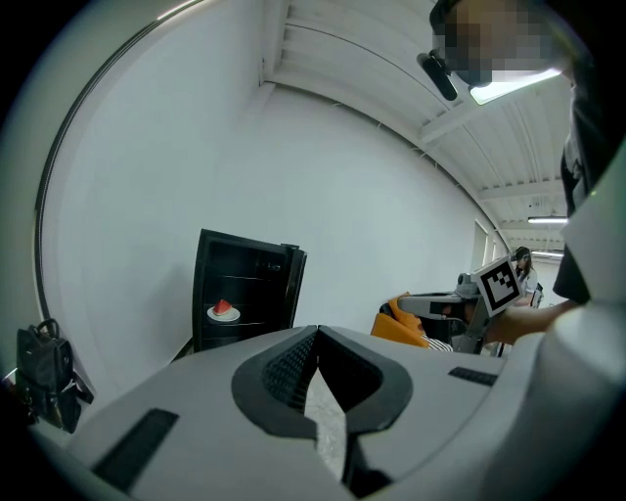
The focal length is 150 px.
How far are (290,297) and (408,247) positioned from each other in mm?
1586

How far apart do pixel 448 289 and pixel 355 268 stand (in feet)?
6.054

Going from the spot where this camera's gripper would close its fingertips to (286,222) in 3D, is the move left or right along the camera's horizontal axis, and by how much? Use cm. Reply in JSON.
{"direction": "left", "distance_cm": 27.7}

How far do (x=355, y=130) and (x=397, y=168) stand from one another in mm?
691

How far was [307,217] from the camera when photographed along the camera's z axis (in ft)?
4.363

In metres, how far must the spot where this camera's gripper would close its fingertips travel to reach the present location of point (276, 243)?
1.217

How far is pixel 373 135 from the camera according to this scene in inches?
58.47

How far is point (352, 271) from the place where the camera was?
1.450m

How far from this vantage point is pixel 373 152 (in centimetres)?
148.6

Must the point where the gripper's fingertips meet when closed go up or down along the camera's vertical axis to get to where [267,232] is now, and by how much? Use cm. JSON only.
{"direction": "up", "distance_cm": 20.4}

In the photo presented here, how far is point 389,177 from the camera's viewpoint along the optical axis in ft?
5.066

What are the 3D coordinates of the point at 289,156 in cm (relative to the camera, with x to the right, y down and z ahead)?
(-26.0, -89.3, 125.6)

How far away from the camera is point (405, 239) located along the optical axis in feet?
5.268

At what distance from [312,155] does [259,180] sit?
22.77 inches

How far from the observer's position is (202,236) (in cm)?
42.7

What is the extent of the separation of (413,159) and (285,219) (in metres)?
1.922

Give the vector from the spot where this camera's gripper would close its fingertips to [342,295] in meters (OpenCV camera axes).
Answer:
(0.257, 0.403, 1.325)

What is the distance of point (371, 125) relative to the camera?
1478mm

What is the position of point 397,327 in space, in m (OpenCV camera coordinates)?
(0.804, 0.771, 1.259)

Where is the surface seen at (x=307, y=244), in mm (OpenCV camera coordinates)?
(-80, -51, 1336)

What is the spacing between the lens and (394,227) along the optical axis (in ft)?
5.133

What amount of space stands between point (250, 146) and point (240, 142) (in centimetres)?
11.3
